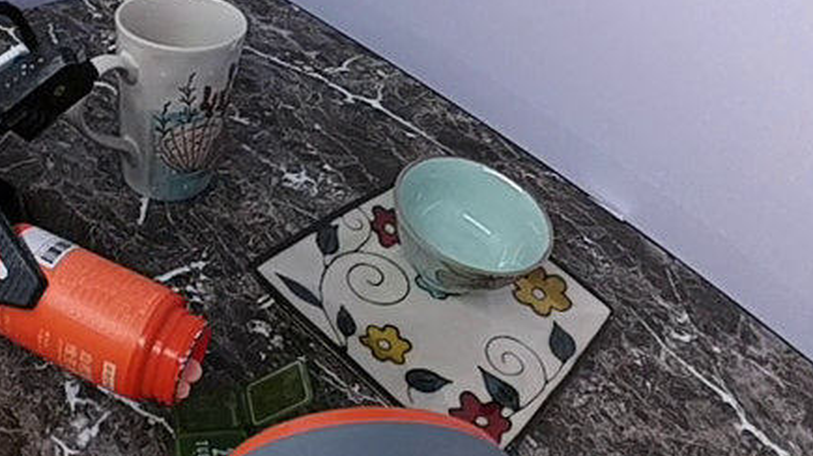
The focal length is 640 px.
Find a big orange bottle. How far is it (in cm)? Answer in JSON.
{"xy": [107, 322], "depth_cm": 24.4}
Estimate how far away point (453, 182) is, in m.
0.48
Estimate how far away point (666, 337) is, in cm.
50.3
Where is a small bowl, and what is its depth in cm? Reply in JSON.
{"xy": [477, 232], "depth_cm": 47.9}
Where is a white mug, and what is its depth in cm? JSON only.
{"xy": [178, 55], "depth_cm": 38.3}
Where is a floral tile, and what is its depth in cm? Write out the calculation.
Location: (477, 357)
Opposite edges: (333, 216), (551, 393)
Size in pixels = sqrt((551 - 333)^2 + (393 - 216)^2) = 281 px
Physical size ≈ 20.5 cm
Depth = focal length * physical size / size in pixels = 640 * 20.5 / 281 = 46.7 cm
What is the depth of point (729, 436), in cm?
43.1
